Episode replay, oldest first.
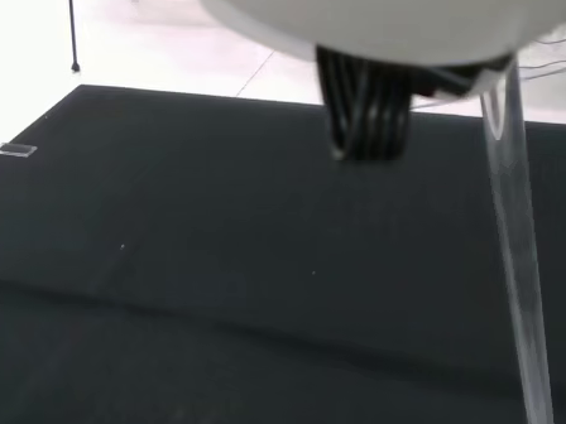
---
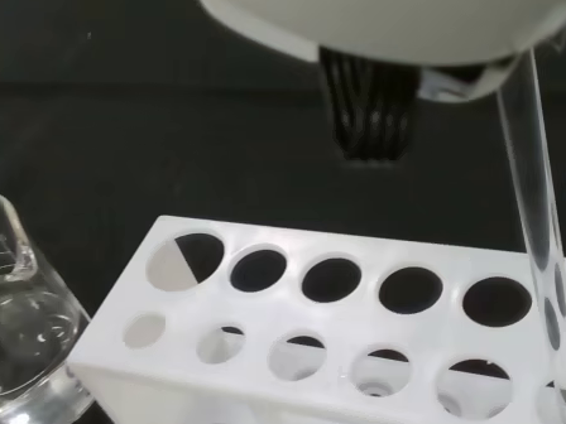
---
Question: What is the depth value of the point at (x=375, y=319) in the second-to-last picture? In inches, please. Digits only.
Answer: 22.7

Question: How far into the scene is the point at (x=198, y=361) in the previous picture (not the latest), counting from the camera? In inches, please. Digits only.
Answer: 22.4

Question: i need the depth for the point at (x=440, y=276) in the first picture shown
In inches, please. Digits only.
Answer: 23.9

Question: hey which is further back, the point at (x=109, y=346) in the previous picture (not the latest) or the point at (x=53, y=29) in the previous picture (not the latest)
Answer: point at (x=53, y=29) in the previous picture (not the latest)

